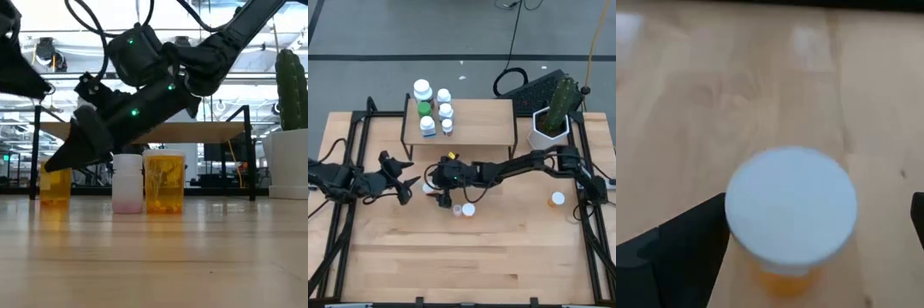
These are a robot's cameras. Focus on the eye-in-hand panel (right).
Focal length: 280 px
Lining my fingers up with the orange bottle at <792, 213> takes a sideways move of 11 mm left.
